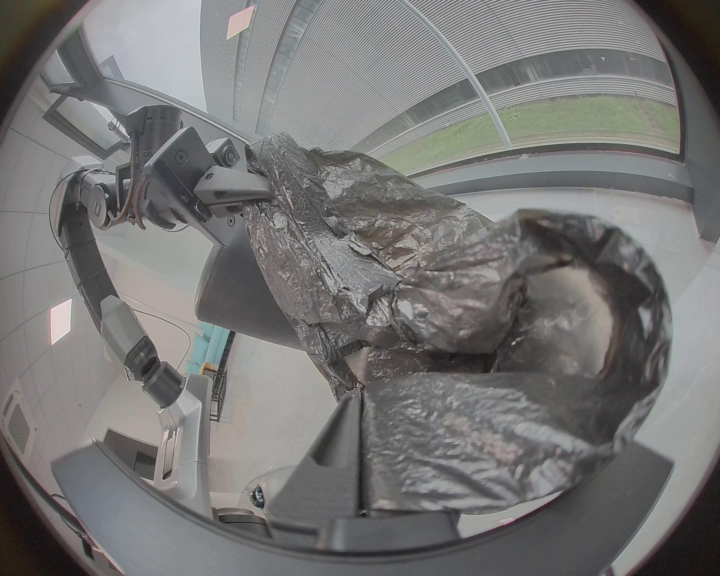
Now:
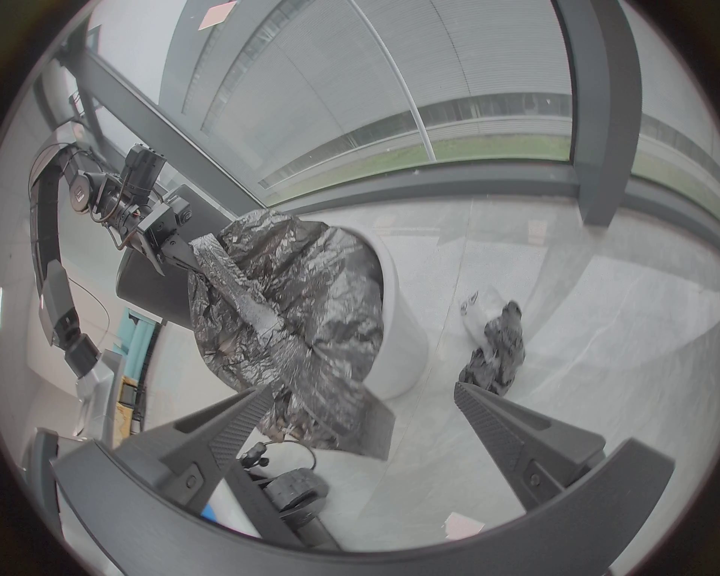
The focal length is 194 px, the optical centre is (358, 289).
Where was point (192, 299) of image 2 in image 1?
moved
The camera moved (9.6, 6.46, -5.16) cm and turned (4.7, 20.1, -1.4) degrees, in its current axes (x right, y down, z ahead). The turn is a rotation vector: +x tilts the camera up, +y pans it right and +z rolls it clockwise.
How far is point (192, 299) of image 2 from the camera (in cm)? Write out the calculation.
Same point in image 1: it moved, so can't triangulate
Depth by eye: about 19.9 cm
